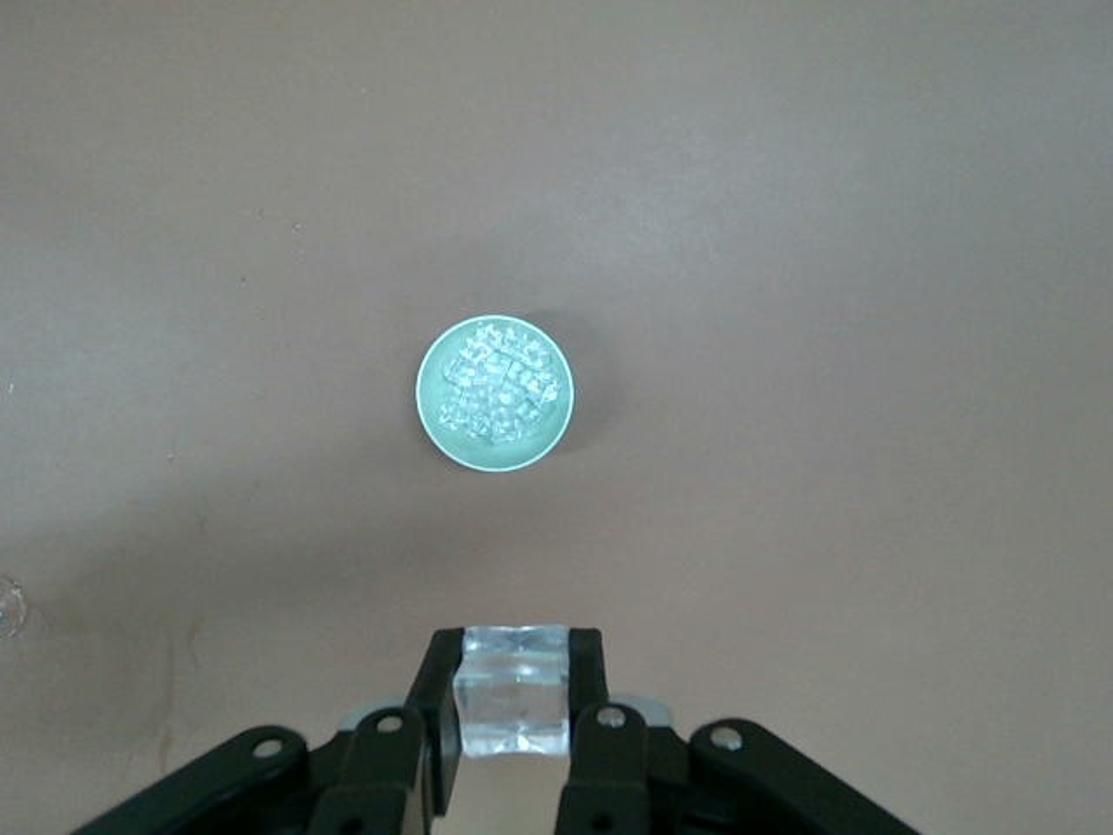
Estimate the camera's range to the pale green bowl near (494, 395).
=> 60 centimetres.
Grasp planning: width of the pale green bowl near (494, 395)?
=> 13 centimetres.
